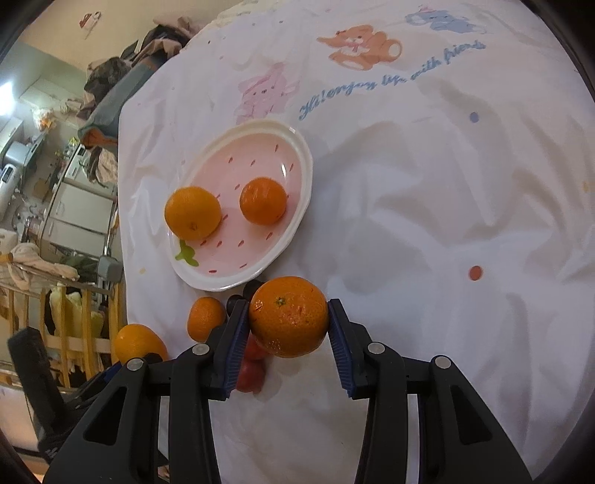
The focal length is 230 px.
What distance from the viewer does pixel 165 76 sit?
1.502 ft

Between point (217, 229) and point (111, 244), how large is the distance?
7.964ft

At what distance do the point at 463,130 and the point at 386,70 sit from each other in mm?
126

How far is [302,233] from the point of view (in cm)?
19.8

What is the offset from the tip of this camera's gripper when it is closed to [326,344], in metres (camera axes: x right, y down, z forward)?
(0.027, 0.034, 0.026)

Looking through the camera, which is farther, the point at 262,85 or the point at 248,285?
the point at 262,85

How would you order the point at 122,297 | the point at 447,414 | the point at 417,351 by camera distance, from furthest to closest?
1. the point at 122,297
2. the point at 417,351
3. the point at 447,414

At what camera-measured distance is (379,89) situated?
0.605 feet

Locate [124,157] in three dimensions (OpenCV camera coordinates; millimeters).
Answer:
(-363, -201, 385)

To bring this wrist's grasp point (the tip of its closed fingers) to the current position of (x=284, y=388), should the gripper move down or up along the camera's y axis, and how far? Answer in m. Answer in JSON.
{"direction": "down", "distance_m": 0.076}

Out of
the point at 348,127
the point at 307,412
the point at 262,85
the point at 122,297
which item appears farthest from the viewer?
the point at 122,297

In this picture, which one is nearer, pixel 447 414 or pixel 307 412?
pixel 447 414

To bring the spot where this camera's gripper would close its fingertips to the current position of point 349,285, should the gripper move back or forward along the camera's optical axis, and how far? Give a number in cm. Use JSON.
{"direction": "forward", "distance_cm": 3.3}

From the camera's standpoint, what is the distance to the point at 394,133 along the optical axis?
16.1 cm

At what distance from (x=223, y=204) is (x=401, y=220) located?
7.82 inches

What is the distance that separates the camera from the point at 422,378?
0.063 m

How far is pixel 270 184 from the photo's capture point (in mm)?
196

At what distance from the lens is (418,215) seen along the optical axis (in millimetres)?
144

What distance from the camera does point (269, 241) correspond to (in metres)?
0.214

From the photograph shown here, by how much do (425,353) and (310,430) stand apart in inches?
3.82

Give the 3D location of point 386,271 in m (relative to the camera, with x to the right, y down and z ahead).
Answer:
(0.067, 0.016, 0.147)

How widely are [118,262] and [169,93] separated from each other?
5.472ft

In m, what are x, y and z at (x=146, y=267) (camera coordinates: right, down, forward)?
(-0.198, 0.028, 0.277)

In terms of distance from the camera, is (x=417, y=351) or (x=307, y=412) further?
(x=307, y=412)

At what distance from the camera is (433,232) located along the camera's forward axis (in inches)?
5.41

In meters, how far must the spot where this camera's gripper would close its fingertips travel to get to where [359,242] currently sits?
0.074

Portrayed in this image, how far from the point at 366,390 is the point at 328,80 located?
0.285 metres
